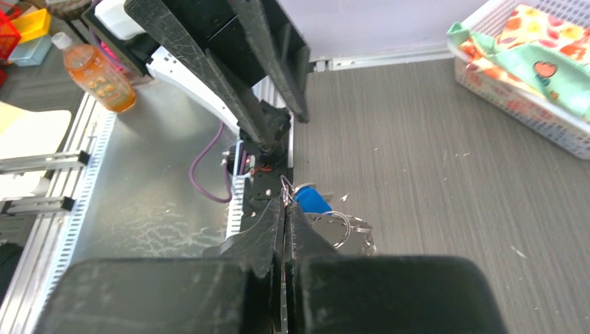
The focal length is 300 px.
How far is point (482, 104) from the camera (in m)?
0.605
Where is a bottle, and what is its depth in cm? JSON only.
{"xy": [92, 72], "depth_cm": 65.3}
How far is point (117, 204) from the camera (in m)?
0.655
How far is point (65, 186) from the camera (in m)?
0.702
